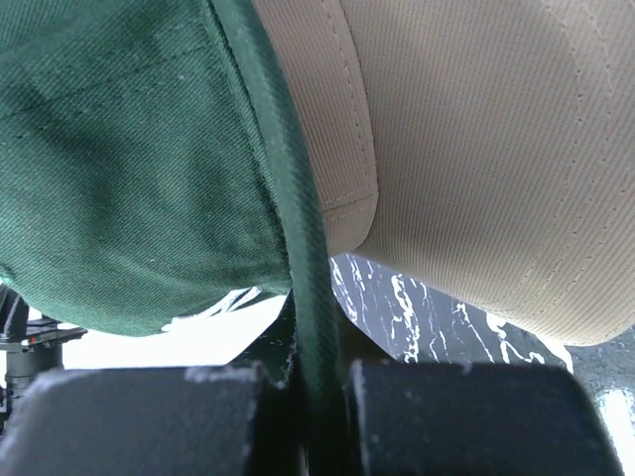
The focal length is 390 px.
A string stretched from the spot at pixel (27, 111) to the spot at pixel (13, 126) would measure 0.2 in.
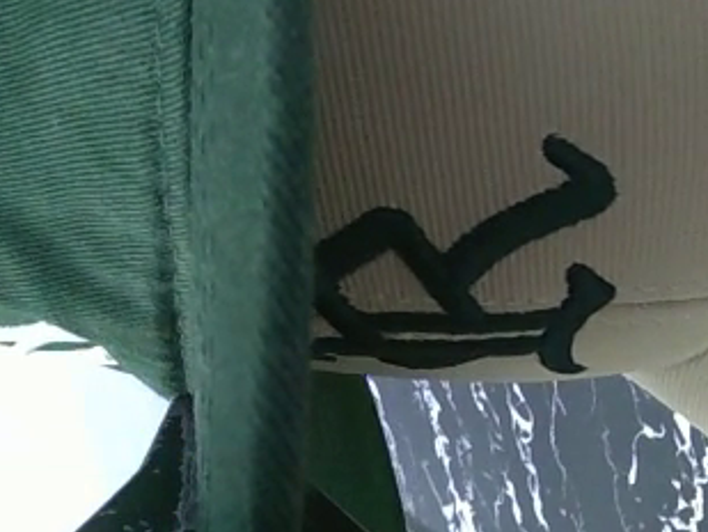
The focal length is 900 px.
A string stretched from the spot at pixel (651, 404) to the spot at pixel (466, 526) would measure 11.8 in.
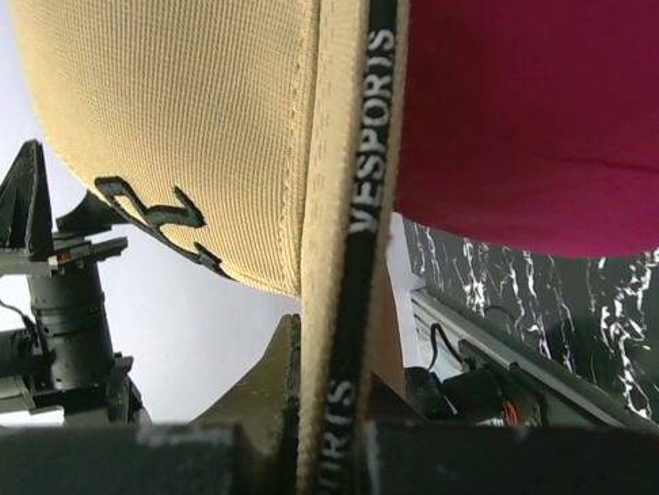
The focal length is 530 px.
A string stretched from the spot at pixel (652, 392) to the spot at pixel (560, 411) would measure 5.6 in.
